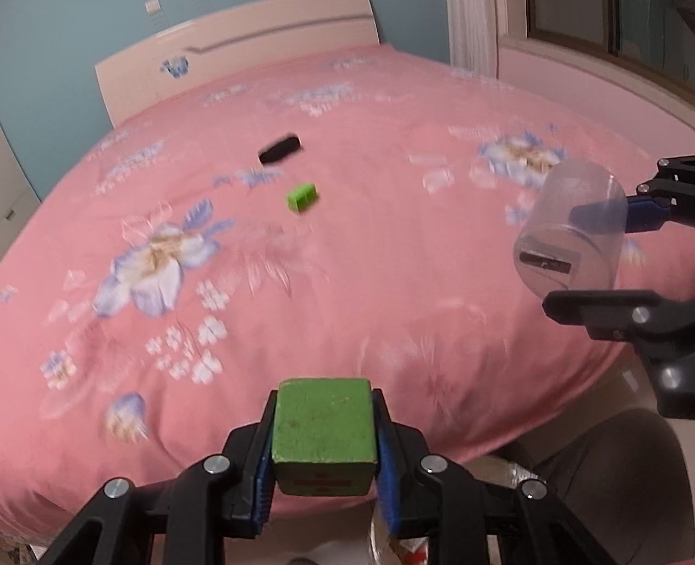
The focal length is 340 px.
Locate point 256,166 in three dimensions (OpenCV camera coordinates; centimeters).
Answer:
(-15.7, -20.9, 55.9)

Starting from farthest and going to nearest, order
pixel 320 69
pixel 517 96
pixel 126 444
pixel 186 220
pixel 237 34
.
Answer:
pixel 237 34, pixel 320 69, pixel 517 96, pixel 186 220, pixel 126 444

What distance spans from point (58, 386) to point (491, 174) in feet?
2.050

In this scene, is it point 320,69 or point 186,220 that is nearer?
point 186,220

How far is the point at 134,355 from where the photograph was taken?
293mm

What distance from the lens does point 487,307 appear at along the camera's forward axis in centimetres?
28.4

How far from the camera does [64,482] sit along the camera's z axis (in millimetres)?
195

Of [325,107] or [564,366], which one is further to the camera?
[325,107]

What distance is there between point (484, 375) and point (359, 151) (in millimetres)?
429

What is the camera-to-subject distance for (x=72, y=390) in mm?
257

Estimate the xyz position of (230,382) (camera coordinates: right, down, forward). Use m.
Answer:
(-0.098, 0.082, 0.261)

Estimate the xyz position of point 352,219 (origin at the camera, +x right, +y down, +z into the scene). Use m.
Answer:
(0.006, -0.076, 0.403)

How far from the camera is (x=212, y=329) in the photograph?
0.968ft

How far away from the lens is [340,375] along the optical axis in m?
0.261

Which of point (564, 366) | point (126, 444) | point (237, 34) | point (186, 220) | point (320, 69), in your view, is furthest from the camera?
point (237, 34)

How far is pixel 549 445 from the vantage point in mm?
613

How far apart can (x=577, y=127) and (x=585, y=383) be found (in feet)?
2.038

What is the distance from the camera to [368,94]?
855 mm

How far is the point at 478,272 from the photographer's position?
310 millimetres

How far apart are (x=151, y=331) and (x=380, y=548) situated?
15.36 inches

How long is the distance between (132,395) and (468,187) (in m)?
0.462

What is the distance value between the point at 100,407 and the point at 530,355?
0.414m

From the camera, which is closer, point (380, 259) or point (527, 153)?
point (380, 259)
